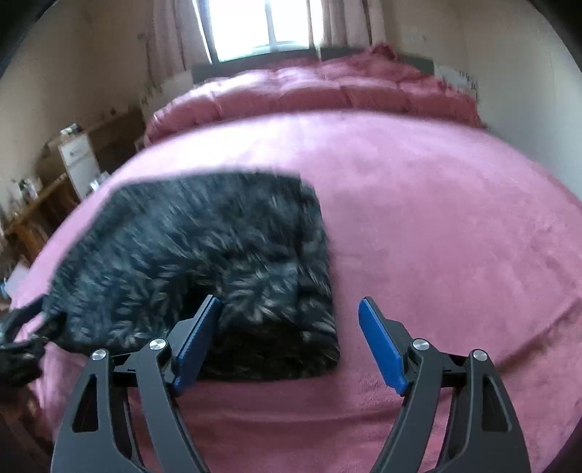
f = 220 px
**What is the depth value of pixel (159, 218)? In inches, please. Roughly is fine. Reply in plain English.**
Pixel (159, 218) appears at a camera distance of 7 inches.

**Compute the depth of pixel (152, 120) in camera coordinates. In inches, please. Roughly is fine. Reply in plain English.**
Measured from the camera, pixel (152, 120) is 33 inches away.

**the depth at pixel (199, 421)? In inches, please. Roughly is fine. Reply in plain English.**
In camera coordinates, pixel (199, 421) has a depth of 4 inches.

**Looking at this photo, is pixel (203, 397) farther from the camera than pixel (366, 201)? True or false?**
False

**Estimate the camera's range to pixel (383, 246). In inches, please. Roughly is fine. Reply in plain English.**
Seen from the camera, pixel (383, 246) lies at a depth of 8 inches.

